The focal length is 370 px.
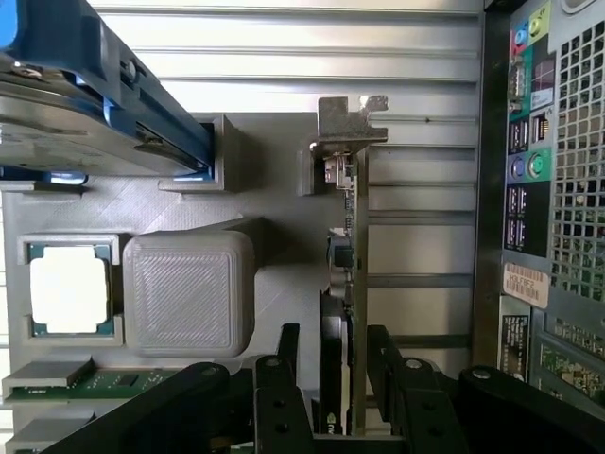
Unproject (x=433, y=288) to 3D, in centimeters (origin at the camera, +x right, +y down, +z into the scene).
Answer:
(8.3, 3.6, 23.3)

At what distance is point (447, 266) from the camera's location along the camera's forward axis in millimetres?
232

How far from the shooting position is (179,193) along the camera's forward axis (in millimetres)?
220

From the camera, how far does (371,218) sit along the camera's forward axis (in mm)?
231

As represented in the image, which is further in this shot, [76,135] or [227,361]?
[227,361]

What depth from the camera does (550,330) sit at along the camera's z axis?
20.2cm

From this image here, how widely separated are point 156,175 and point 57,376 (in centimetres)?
12.4

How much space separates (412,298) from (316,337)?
6.5 centimetres

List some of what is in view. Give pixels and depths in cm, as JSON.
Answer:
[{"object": "square silver chip", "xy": [68, 288], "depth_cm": 20.8}, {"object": "gpu", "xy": [341, 254], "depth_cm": 15.0}, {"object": "grey printed holder", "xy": [188, 293], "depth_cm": 8.3}]

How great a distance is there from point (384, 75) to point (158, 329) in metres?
0.202

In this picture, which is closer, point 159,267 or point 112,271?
point 159,267

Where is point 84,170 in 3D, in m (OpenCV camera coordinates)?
(-0.117, -0.033, 0.199)

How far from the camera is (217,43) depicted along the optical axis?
0.224 m

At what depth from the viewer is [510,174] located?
0.675ft

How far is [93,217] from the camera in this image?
0.221m

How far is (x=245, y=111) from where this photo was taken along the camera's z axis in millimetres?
225

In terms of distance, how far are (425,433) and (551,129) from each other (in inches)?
6.41

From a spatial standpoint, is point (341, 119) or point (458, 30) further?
point (458, 30)
